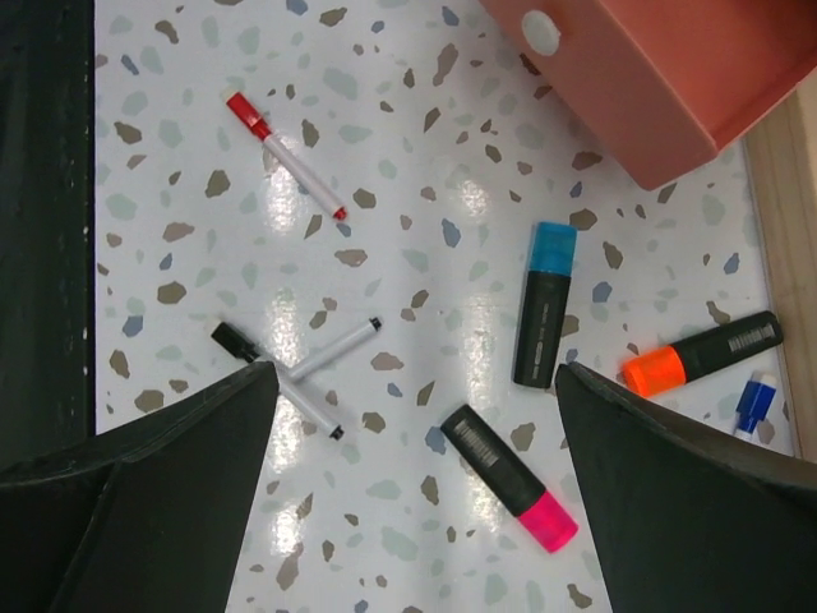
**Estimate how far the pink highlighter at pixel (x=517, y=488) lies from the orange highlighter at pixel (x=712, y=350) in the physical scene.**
15.2 cm

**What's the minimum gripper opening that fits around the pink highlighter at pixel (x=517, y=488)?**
2.5 cm

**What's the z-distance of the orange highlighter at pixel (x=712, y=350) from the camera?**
31.7 cm

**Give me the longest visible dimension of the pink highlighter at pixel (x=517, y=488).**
10.6 cm

